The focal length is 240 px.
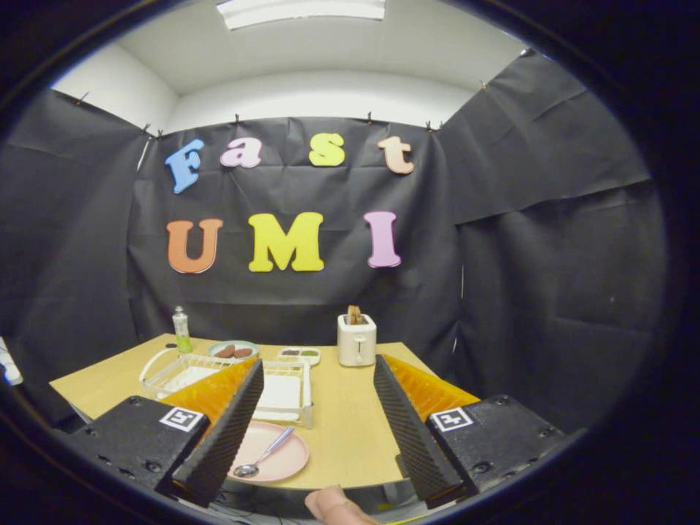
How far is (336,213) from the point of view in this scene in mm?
1097

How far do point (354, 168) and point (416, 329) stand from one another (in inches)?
39.27

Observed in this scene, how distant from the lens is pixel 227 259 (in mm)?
982

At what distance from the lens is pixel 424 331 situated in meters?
1.133

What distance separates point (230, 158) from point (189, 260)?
2.112 feet

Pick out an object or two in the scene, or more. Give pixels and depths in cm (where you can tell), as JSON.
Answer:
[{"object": "wooden table", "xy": [352, 430], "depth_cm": 36.7}, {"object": "dish rack", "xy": [287, 394], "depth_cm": 49.4}, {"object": "pink plate", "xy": [278, 456]}, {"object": "basket", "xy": [178, 371], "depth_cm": 48.8}]

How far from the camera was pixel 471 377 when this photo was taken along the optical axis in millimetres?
904

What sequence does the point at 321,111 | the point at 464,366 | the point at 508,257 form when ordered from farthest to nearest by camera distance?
the point at 321,111, the point at 464,366, the point at 508,257

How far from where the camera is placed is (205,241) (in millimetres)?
962

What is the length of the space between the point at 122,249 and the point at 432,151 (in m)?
1.871

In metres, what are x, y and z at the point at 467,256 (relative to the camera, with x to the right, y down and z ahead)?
(0.605, -0.039, 1.094)

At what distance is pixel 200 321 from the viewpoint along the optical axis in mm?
932

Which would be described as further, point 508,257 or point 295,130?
point 295,130

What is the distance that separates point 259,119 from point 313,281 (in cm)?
110.3

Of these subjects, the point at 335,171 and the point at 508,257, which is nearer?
the point at 508,257

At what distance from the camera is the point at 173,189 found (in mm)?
932

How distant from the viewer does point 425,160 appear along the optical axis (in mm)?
1187

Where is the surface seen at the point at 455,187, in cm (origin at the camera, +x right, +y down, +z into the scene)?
(60.2, -47.8, 116.3)
